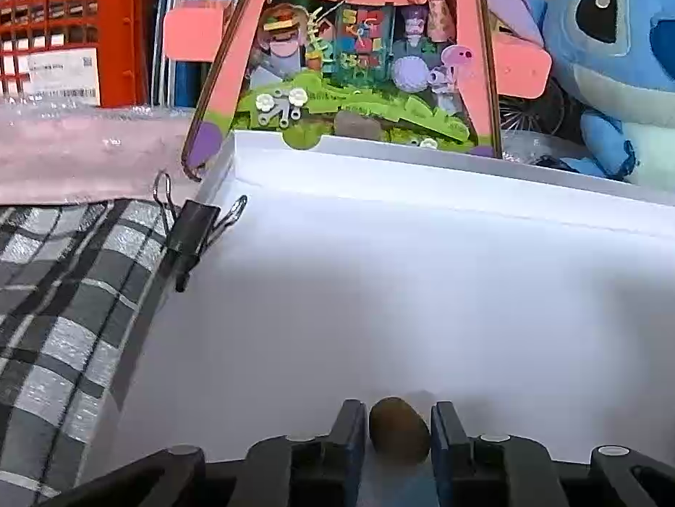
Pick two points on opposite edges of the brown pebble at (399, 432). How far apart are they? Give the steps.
Physical size ≈ 2.1 cm
Opposite edges: (399, 397), (399, 461)
Apparent size = 461 - 397 = 64 px
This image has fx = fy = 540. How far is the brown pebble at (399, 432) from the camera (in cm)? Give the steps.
Distance from the camera = focal length × physical size / apparent size = 540 × 2.1 / 64 = 17.7 cm
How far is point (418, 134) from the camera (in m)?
0.296
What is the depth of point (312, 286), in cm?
22.0
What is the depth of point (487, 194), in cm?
28.5
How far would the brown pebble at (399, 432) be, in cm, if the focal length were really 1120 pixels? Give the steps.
Distance from the camera = focal length × physical size / apparent size = 1120 × 2.1 / 64 = 36.8 cm
